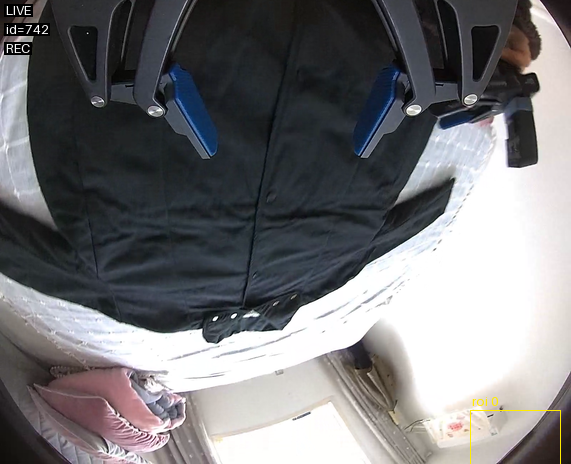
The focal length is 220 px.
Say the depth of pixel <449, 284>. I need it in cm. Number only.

135.9

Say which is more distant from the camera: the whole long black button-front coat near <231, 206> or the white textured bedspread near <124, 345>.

white textured bedspread

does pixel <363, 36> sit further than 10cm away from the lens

yes

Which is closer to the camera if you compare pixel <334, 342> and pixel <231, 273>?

pixel <231, 273>

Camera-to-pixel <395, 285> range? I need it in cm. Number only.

93.4

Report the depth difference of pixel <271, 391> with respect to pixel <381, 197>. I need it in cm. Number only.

144.1

